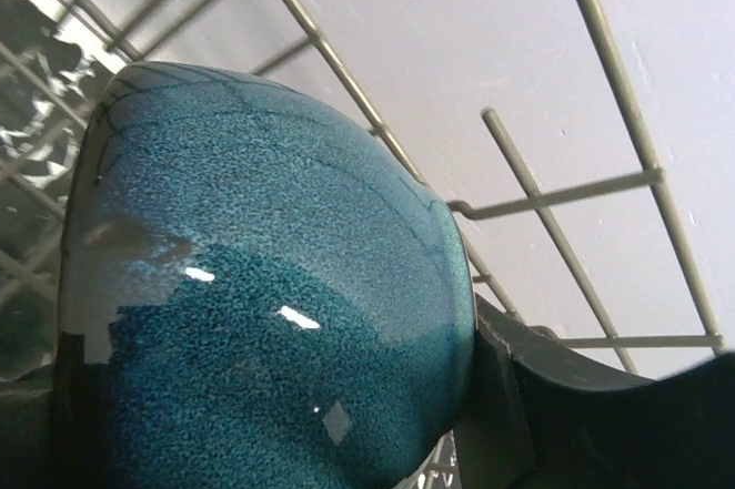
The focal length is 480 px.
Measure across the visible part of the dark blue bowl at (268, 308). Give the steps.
Real size ~ 7.3 cm
Edge pixels: (62, 272), (472, 294)
Apparent size = sqrt((472 - 62)**2 + (294 - 272)**2) = 411 px
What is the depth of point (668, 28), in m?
0.203
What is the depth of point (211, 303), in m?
0.066
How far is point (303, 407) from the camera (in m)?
0.071
